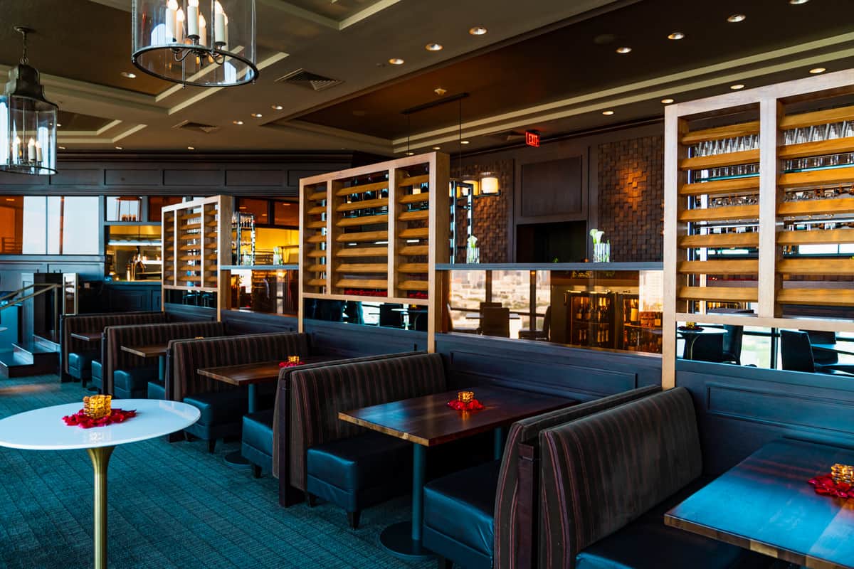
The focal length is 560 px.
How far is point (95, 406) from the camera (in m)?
2.504
